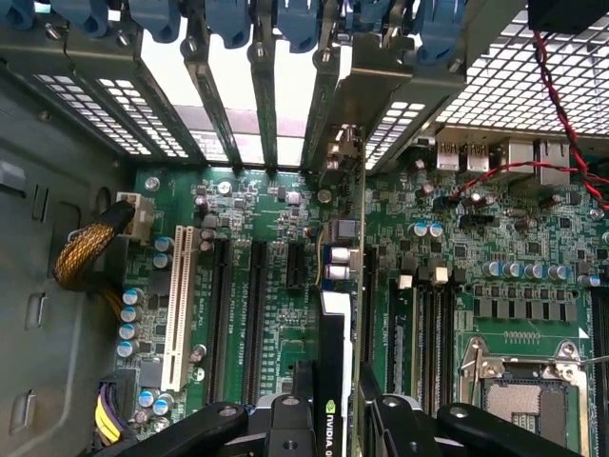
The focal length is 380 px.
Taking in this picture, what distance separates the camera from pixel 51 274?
156 millimetres

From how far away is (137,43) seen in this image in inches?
4.40

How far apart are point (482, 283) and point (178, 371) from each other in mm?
178

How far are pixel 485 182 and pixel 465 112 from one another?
59mm

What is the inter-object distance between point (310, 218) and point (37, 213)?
5.18 inches

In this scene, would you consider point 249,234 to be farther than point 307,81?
Yes

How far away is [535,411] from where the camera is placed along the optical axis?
0.212 metres

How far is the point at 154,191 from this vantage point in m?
0.215

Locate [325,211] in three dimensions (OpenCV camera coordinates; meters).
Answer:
(0.013, -0.012, 0.221)

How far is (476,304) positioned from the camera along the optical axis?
21.8 cm

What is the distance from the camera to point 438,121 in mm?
190

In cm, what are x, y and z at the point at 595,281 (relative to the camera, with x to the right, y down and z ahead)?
(17.4, 2.9, 22.1)

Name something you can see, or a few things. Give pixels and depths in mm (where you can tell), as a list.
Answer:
- gpu [334, 381]
- silver end bracket [371, 93]: 126 mm

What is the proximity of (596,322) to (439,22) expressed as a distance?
0.214 metres

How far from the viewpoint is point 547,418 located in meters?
0.212

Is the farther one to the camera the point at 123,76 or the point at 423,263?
the point at 423,263

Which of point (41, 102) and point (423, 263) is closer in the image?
point (41, 102)

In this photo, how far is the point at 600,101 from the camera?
0.161 m
